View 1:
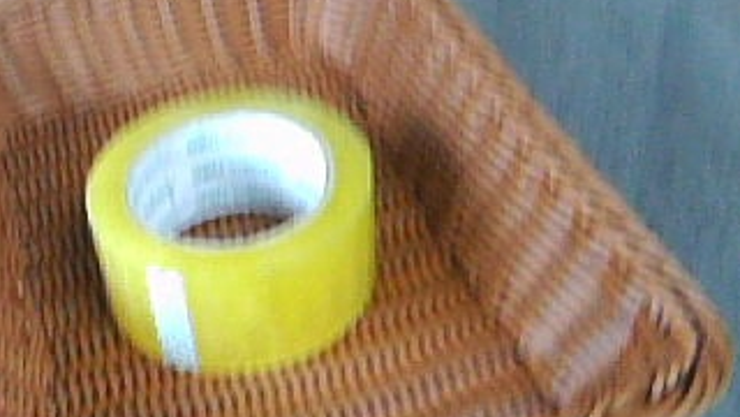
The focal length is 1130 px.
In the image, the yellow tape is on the left.
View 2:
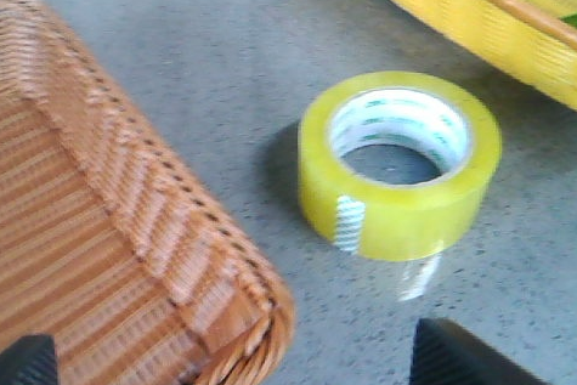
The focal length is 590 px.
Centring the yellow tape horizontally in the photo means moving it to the left.
